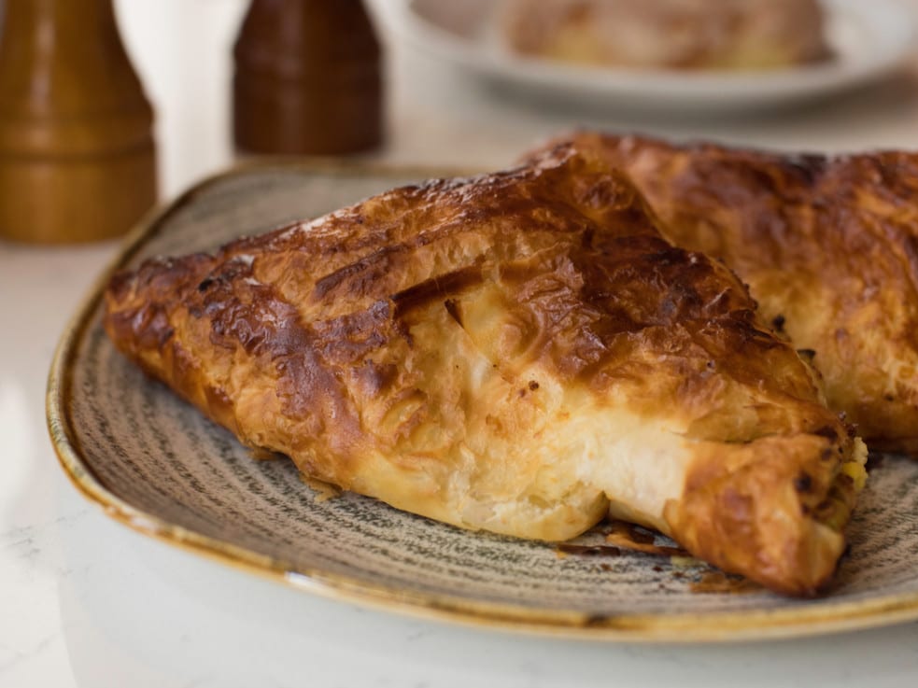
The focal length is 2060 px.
The estimated length of the golden brown baked pastry seen at column 514, row 366 is 164 millimeters.
In the real world, the longest dimension of the blurred white plate seen at column 486, row 56 is about 165 millimeters.
